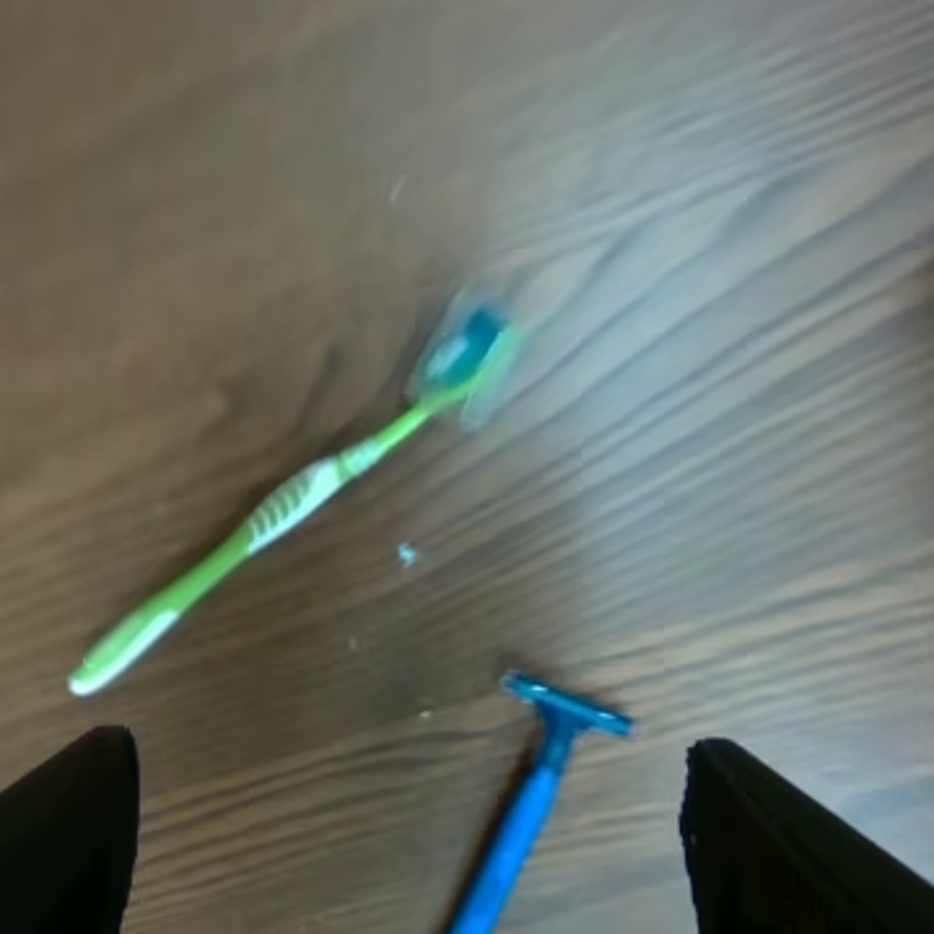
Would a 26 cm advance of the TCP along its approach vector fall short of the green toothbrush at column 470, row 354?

no

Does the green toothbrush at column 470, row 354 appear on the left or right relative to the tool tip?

right

